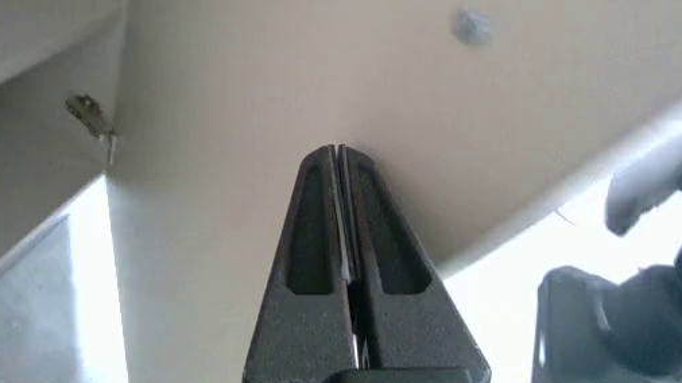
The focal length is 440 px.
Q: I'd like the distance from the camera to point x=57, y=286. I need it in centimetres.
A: 62.2
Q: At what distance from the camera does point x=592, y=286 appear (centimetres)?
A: 45.7
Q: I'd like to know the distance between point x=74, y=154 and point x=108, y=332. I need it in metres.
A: 0.267
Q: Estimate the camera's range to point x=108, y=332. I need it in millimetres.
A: 629
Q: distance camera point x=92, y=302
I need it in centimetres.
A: 63.9
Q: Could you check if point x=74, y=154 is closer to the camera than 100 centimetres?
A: Yes.
